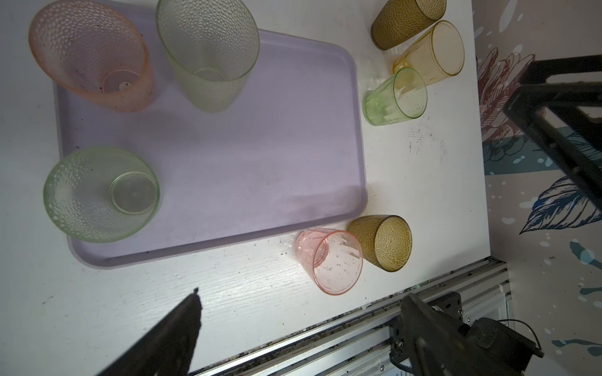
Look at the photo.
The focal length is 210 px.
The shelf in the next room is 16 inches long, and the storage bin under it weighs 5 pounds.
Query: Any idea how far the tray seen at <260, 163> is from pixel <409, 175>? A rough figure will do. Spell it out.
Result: three hundred millimetres
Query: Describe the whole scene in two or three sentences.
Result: A lavender tray lies on a white table, with larger pink and pale green cups on or overlapping it. Smaller cups in brown, amber, green and pink stand beside the tray. Dark gripper parts show at the edges, a metal rail runs along the table's edge, and a patterned surface with leaf designs is at the right.
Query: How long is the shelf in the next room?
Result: The shelf in the next room is 16 inches long.
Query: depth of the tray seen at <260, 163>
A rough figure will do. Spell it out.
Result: three hundred millimetres
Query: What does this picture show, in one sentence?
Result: It shows a white tabletop seen from above, with a lavender tray and several coloured see-through cups on and around it.
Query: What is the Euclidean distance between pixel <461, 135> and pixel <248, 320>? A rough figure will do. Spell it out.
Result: five hundred sixty-four millimetres
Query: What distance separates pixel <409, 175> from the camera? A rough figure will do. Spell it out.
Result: four hundred twenty-two millimetres
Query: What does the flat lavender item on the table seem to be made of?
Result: Probably plastic
